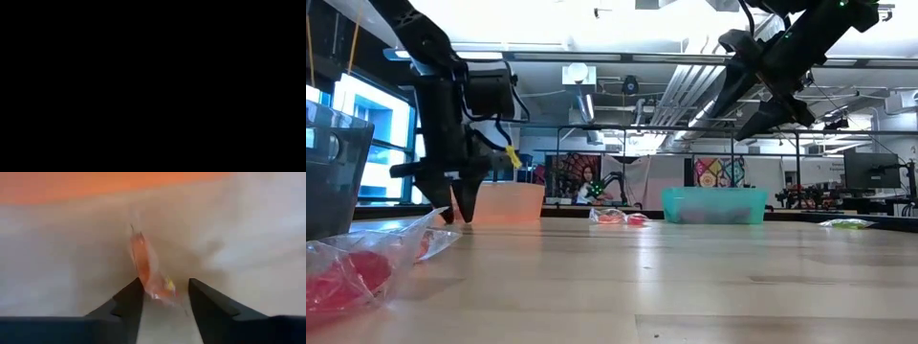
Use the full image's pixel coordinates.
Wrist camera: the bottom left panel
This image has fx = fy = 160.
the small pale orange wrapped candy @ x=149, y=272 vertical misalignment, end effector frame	1.1 cm up
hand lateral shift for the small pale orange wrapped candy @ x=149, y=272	1.3 cm left
